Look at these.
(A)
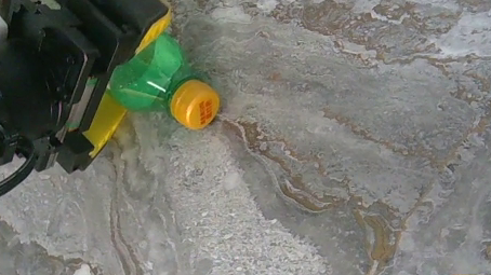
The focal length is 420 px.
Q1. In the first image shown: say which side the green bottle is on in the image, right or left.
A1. left

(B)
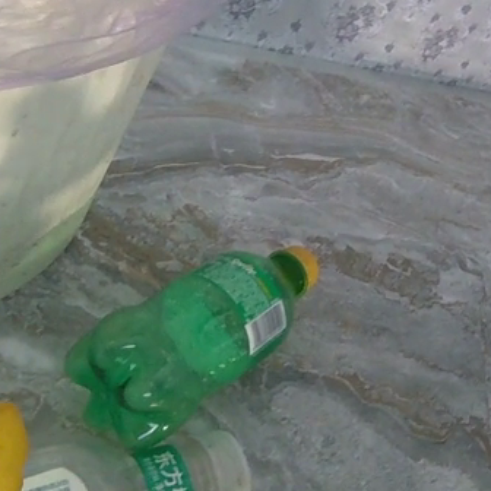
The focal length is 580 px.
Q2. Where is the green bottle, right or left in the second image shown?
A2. left

